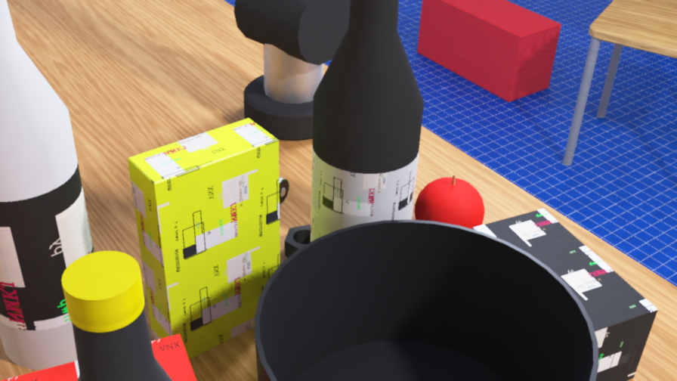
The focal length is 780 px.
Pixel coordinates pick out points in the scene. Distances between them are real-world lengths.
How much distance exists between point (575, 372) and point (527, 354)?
65 mm

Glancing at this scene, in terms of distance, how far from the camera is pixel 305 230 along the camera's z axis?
0.69m

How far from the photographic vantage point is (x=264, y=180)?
21.44 inches

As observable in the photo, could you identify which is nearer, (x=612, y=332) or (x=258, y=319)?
(x=258, y=319)

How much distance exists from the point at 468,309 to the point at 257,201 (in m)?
0.17

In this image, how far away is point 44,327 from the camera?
547 millimetres

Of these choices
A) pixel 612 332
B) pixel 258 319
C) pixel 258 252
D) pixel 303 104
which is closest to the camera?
pixel 258 319

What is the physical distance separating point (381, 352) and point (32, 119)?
0.977 feet

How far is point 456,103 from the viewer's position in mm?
2812

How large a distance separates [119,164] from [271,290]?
374mm

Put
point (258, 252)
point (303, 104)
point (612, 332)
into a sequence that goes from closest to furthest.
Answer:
point (612, 332)
point (258, 252)
point (303, 104)

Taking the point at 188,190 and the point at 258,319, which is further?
the point at 188,190

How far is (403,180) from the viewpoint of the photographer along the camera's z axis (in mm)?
541

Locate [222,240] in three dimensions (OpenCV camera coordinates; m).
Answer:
(-0.081, 0.035, 0.546)

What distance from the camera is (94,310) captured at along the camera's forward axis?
301 mm

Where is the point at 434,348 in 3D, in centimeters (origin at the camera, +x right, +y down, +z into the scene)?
(7.3, 12.0, 59.5)

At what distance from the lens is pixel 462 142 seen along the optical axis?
2.59 metres

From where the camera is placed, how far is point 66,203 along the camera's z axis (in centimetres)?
51.3

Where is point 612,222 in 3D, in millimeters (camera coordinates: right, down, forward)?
(786, 92, 2243)

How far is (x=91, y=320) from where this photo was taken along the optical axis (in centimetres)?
30.4

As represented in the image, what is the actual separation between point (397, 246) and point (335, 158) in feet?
0.26

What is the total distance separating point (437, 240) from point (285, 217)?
0.730 ft

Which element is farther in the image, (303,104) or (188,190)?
(303,104)
